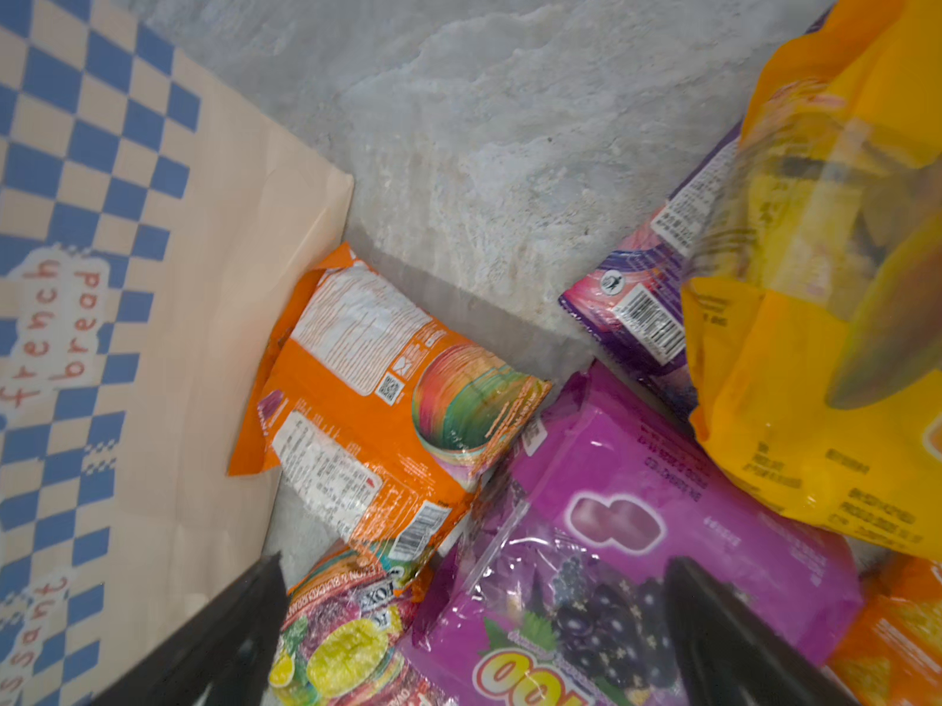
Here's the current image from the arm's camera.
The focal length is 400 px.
From where the fingers are now, what move reaches the yellow mango packet @ [876, 290]? Give all three directions. -> Right 127 millimeters / up 49 millimeters / forward 55 millimeters.
Ignoring left-right and up-down, how far ahead of the fingers along the tool axis is the paper bag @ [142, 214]? -> 81 millimeters.
What is the lateral distance, with direction, from the gripper tips to the paper bag? -> Left 112 millimeters.
Check whether the end effector's approach axis comes within 37 millimeters of the multicoloured packet @ [385, 408]. -> No.
If the end effector travels 62 millimeters straight along where it's pointed, does it stop short of the multicoloured packet @ [385, 408]? -> Yes.
